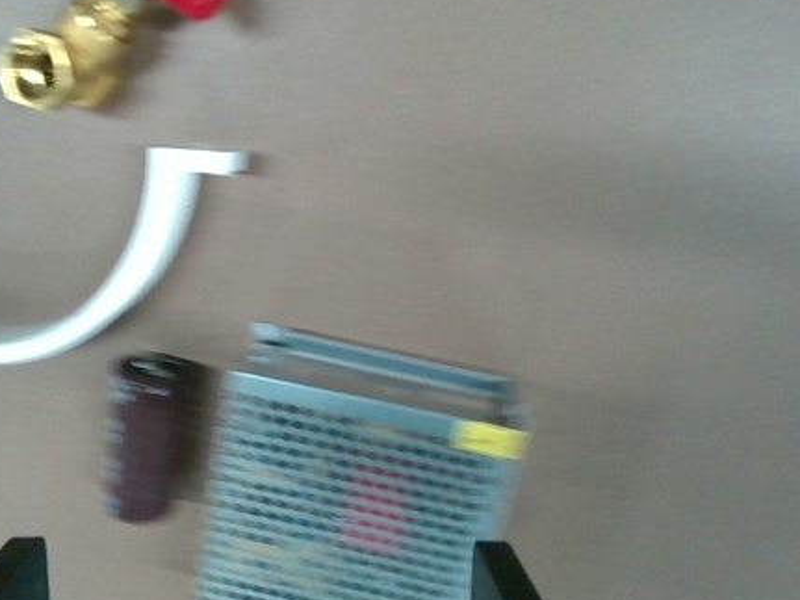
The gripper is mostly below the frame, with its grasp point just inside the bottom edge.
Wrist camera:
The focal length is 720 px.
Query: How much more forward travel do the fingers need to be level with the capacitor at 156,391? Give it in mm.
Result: 106 millimetres
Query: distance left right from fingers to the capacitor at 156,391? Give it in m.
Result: 0.045 metres left
